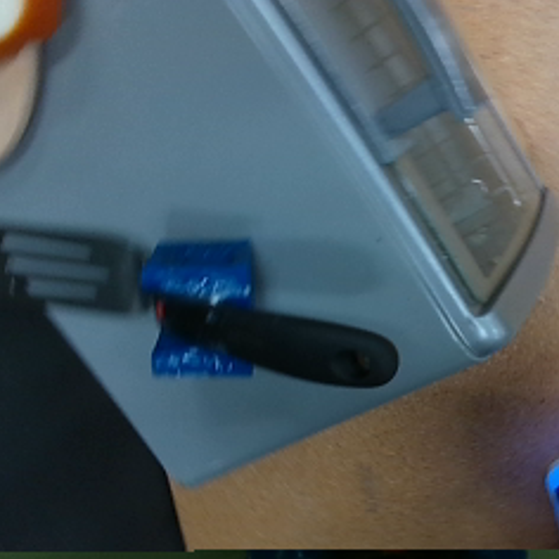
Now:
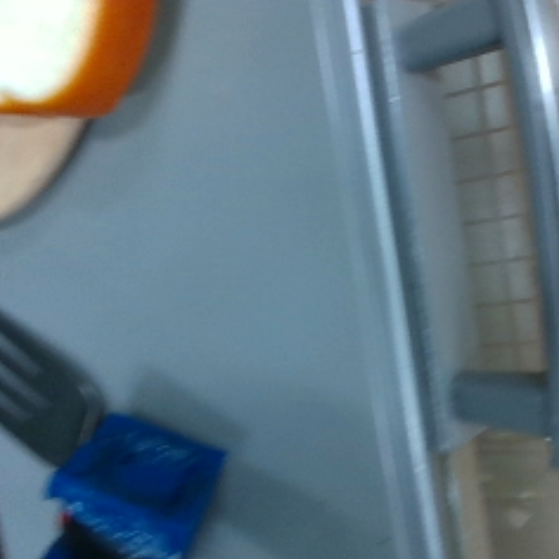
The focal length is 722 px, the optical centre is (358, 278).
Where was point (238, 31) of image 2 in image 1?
out of view
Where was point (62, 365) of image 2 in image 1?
[108, 238]
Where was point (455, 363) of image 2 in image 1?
[374, 101]
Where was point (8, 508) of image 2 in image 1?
[109, 373]
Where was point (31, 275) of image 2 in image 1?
[57, 186]
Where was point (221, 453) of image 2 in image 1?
[245, 241]
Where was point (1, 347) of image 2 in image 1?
[55, 252]
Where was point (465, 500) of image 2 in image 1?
[418, 193]
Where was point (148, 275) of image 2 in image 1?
[142, 140]
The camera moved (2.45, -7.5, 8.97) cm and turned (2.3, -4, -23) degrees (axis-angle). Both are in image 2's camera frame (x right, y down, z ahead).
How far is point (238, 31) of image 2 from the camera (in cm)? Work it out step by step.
Match in image 1: out of view, so can't triangulate
Depth ≈ 21.2 cm
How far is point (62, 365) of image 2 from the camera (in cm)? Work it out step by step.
Match in image 1: (108, 238)
Lens distortion: small
Corrected for the turn = (108, 238) rotated by (-2.3, 4, 23) degrees = (191, 184)
Disparity in y = 184 - 365 = -181 px
Pixels from centre = 184 - 278 = -94 px
Depth = (focal length * move down - pixels from centre * move ahead) / disparity = (722 * (-7.5) - (-94) * 8.97) / (-181) = (-5415 - (-843.18)) / (-181) = -4571.82 / (-181) = 25.3 cm
